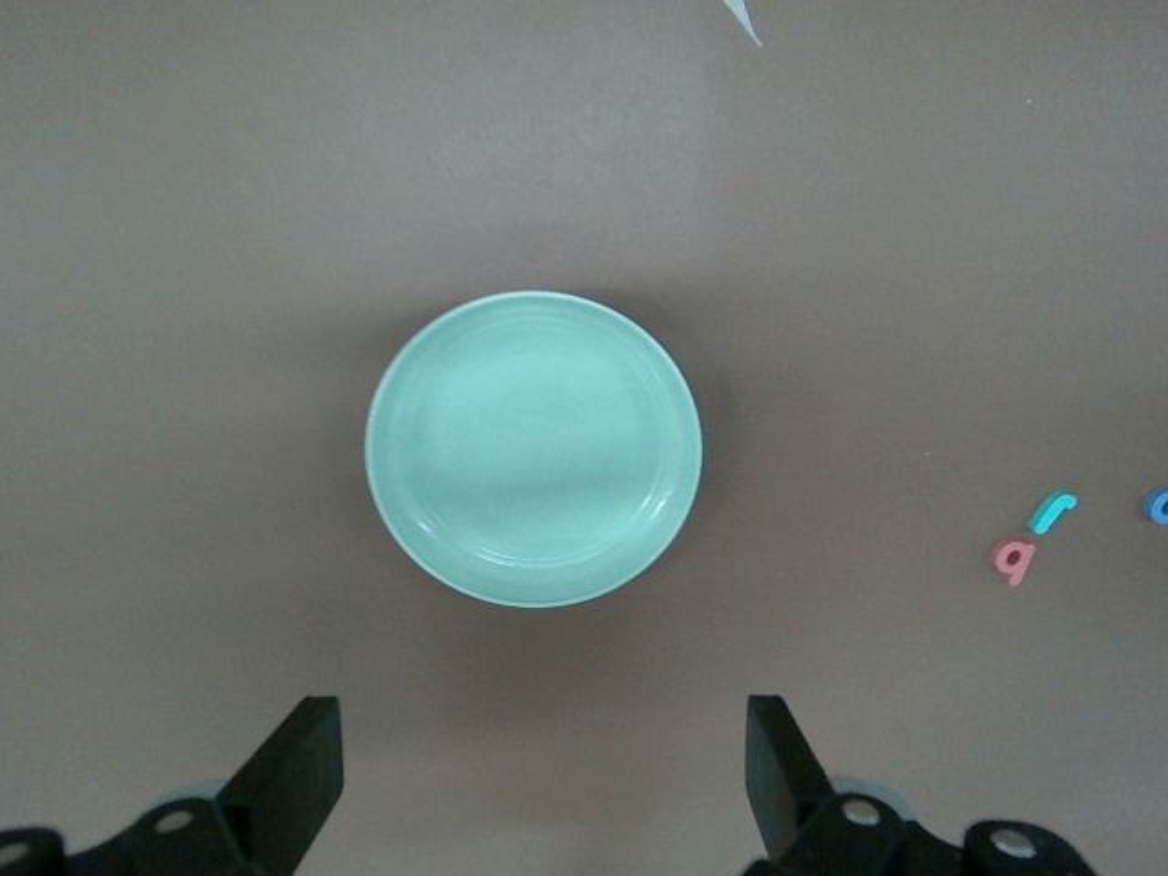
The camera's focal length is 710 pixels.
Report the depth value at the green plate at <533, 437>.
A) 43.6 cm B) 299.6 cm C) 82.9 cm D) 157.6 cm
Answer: A) 43.6 cm
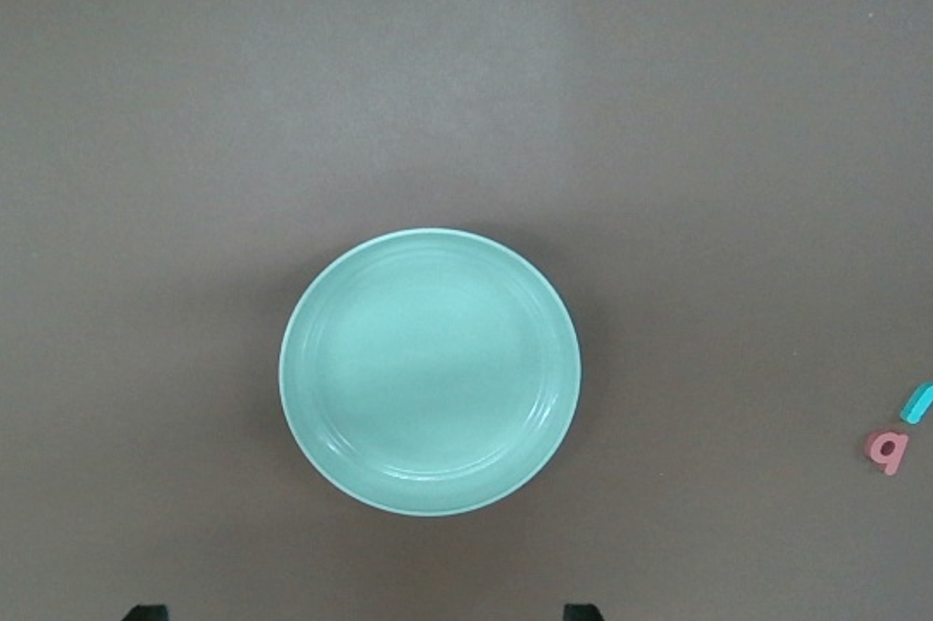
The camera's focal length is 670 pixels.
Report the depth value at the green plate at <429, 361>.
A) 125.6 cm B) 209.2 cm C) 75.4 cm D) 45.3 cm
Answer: D) 45.3 cm
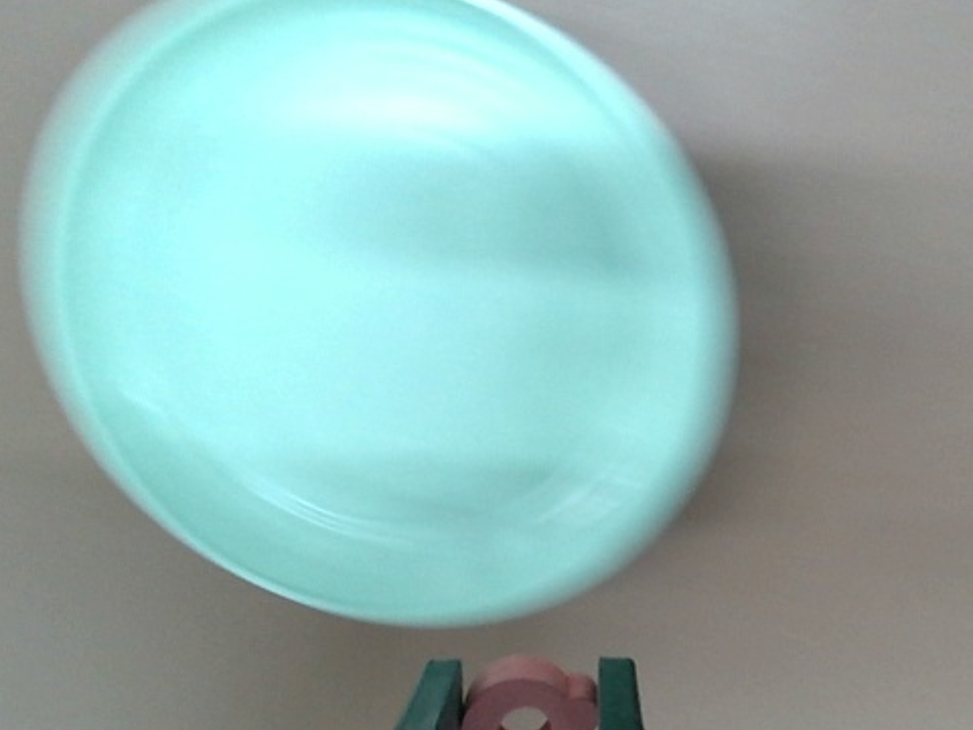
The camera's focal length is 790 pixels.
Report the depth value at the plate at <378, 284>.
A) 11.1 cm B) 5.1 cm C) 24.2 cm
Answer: C) 24.2 cm
